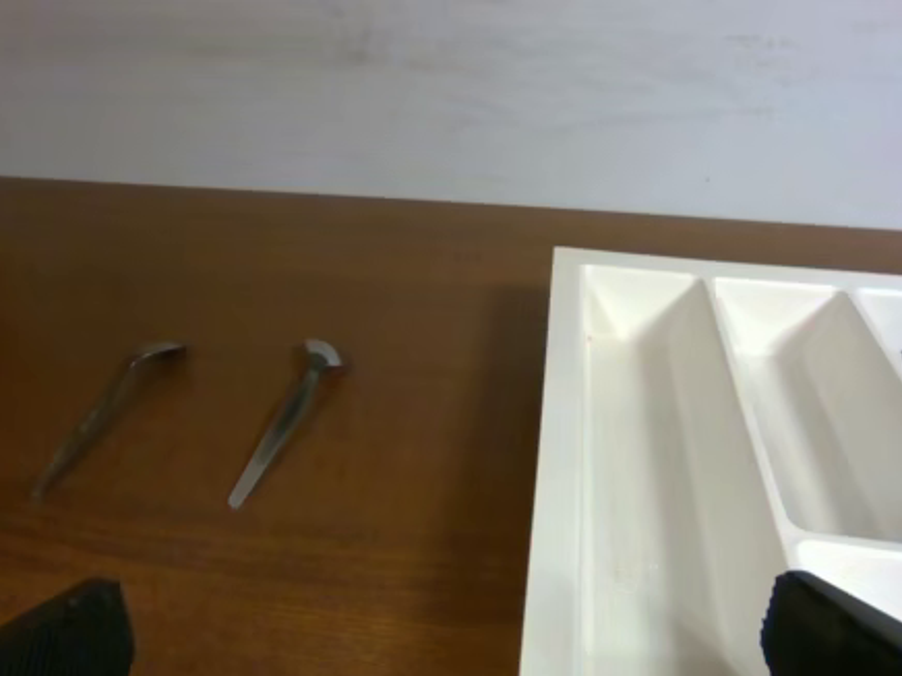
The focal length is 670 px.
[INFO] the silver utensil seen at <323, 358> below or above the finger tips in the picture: above
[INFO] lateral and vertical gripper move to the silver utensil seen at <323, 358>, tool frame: left: 0.080 m / down: 0.101 m
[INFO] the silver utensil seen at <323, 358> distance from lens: 0.413 m
